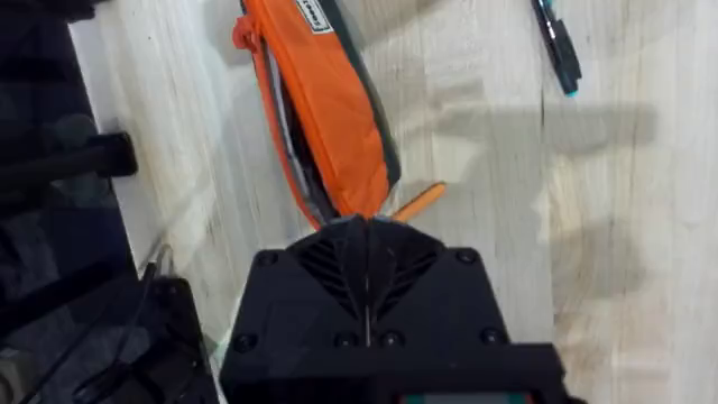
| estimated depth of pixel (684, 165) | 31.4 cm |
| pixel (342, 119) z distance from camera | 29.5 cm |
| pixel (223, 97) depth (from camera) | 39.9 cm |
